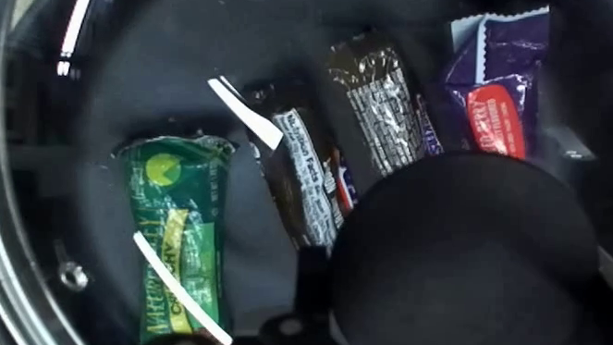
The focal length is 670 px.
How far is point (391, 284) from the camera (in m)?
0.15
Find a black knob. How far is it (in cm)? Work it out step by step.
Position in the image: (462, 271)
Edge pixels: (334, 274), (594, 274)
Size in the image = 594 − 334 = 260 px
True size ≈ 5.6 cm
Depth = focal length × true size ÷ size in the image = 670 × 5.6 ÷ 260 = 14.4 cm
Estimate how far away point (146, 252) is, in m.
0.29
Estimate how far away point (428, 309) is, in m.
0.15
